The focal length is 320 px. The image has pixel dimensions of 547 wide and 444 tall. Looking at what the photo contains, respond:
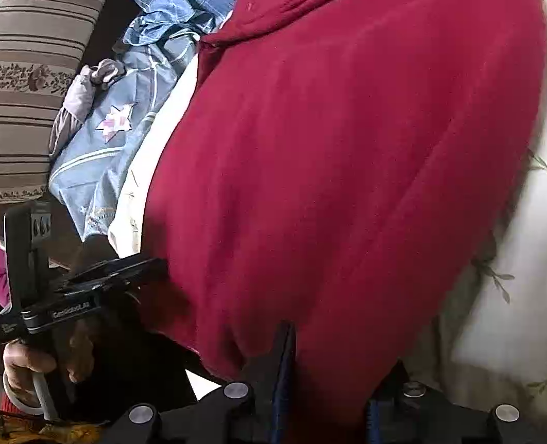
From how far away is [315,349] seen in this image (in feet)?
0.306

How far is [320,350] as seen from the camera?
92 mm

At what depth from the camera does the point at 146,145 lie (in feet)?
1.422

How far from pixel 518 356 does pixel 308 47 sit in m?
0.227

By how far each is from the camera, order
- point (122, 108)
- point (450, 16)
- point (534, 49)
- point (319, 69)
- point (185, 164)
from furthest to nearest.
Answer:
point (122, 108), point (185, 164), point (319, 69), point (450, 16), point (534, 49)

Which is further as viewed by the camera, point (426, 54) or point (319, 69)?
point (319, 69)

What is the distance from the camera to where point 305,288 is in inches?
5.72

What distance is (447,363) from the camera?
3.97 inches

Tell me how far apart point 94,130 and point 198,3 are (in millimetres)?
353

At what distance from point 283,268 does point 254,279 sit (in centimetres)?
1.9

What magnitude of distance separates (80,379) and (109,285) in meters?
0.116

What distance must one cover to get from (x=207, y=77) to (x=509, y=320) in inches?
14.80

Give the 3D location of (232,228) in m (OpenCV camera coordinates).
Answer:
(-0.025, 0.004, 0.194)

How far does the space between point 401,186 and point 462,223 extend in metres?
0.035

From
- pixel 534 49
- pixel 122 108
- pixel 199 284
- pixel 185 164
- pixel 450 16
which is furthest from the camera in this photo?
pixel 122 108

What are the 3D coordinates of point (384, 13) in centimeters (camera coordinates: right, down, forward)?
(6.4, -13.5, 16.0)

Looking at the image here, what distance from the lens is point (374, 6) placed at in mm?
173

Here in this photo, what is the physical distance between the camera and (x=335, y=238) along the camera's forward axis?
0.140 metres

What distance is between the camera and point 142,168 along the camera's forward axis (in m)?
0.410

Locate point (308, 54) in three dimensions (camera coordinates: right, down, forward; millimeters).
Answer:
(21, -120, 202)

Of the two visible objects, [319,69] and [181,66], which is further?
[181,66]

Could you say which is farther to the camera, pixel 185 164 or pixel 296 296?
pixel 185 164

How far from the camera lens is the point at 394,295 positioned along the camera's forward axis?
92 millimetres
